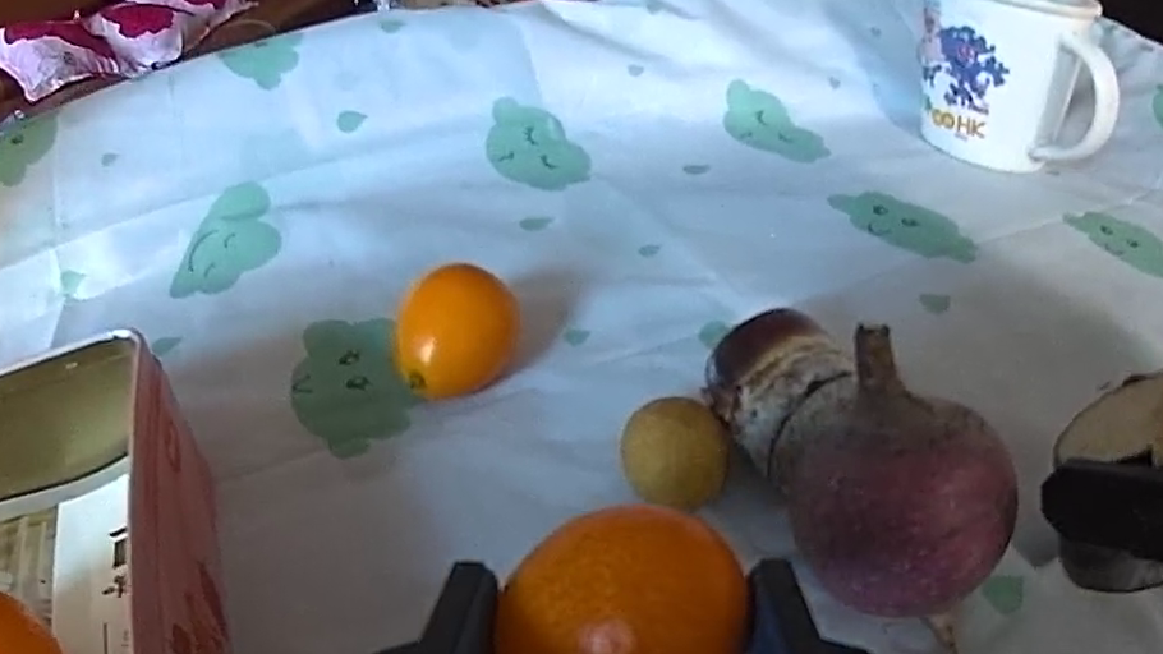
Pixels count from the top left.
1. To crop this photo so the small orange seen at [458, 331] stays in but the small yellow fruit seen at [675, 452] is cut off, which side should I trim from, left or right? Format: JSON
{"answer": "right"}
2. If y grows downward from the top of the photo, does the small yellow fruit seen at [675, 452] have a bigger y than the small orange seen at [458, 331]? Format: JSON
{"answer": "yes"}
3. If the small yellow fruit seen at [675, 452] and the small orange seen at [458, 331] are sorted by x with reverse=False, which ends up last, the small yellow fruit seen at [675, 452] or the small orange seen at [458, 331]? Format: JSON
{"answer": "the small yellow fruit"}
